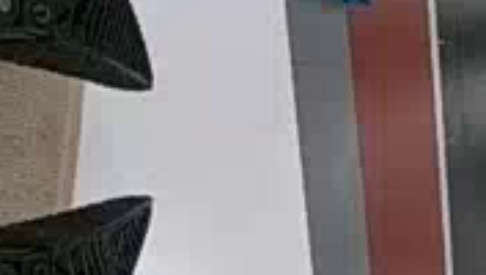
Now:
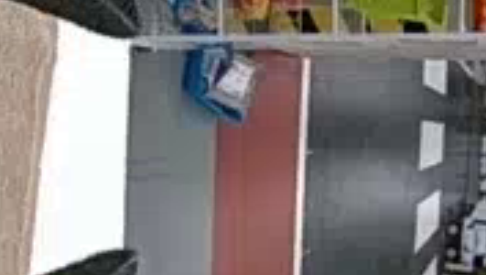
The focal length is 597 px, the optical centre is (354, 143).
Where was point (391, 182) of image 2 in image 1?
out of view
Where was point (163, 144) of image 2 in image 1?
[298, 34]
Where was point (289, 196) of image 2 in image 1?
[426, 88]
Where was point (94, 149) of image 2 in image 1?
out of view
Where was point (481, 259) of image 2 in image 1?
out of view
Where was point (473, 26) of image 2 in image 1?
out of view
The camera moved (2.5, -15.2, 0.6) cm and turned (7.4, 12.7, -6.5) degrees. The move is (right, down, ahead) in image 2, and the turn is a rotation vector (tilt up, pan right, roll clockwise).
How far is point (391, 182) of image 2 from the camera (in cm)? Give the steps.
Same point in image 1: out of view, so can't triangulate
Estimated depth ≈ 525.0 cm
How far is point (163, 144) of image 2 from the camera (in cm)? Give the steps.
Same point in image 1: (298, 34)
Lens distortion: small
With the camera's turn undone = (298, 34) rotated by (-7.4, -12.7, 6.5) degrees = (170, 96)
Disparity in y = 96 - 144 = -48 px
Pixels from centre = 96 - 143 = -47 px
Depth = (focal length * move down - pixels from centre * move ahead) / disparity = (597 * (-15.2) - (-47) * 0.6) / (-48) = (-9074.4 - (-28.2)) / (-48) = -9046.2 / (-48) = 188.5 cm
